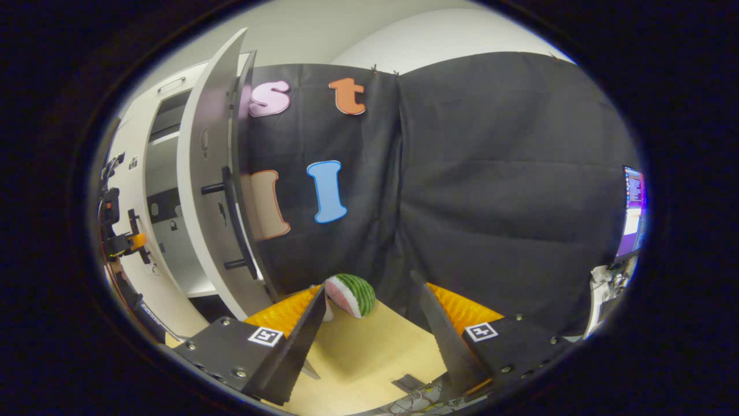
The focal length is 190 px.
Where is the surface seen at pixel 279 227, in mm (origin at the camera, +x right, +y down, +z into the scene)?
(-350, 65, 650)

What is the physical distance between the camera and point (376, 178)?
0.827 meters

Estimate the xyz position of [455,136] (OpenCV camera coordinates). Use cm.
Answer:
(32.6, -33.1, 59.5)

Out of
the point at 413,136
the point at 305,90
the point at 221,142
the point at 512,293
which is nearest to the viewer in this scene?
the point at 221,142

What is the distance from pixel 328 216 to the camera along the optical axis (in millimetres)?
775

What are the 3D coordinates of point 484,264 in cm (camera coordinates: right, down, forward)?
(43.9, 22.9, 59.0)

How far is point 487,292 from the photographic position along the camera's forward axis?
1.881ft

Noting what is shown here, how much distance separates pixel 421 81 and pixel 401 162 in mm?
505

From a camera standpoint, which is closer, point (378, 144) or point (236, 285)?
point (236, 285)

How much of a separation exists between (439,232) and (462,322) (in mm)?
717

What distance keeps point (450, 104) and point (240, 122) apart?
727 millimetres

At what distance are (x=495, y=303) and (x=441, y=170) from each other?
669mm

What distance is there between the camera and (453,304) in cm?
10.1

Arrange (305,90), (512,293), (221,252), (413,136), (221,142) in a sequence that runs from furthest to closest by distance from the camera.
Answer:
1. (413,136)
2. (305,90)
3. (512,293)
4. (221,142)
5. (221,252)

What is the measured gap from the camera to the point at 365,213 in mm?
851

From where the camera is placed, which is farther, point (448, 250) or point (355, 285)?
point (448, 250)

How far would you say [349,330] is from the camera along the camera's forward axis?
54.0 centimetres

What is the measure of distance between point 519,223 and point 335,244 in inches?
29.62

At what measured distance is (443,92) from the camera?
586mm

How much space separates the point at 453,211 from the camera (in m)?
0.669

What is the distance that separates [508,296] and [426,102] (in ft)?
3.248

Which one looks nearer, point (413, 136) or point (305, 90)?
point (305, 90)

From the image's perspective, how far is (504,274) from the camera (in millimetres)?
511
